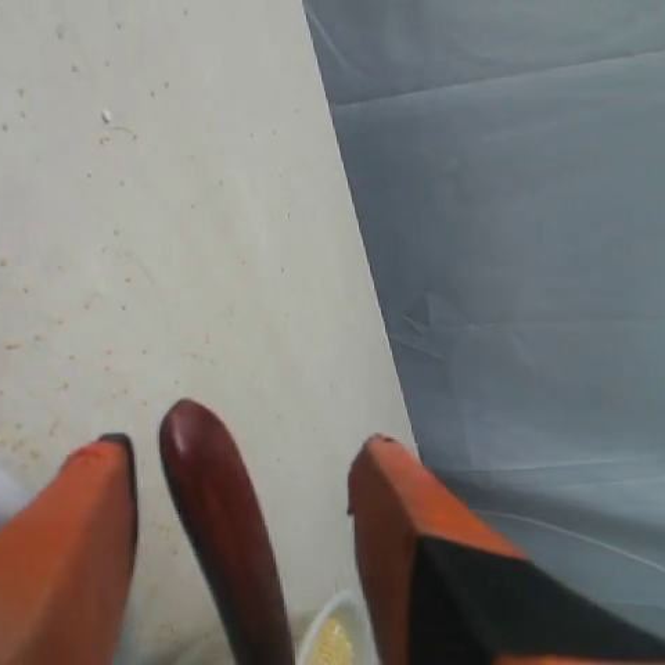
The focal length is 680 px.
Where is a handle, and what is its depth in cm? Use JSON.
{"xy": [220, 514], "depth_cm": 10.2}
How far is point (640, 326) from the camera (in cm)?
58.9
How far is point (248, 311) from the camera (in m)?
0.272
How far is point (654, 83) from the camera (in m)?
0.451
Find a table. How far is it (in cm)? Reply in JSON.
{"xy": [82, 208], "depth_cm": 17.4}
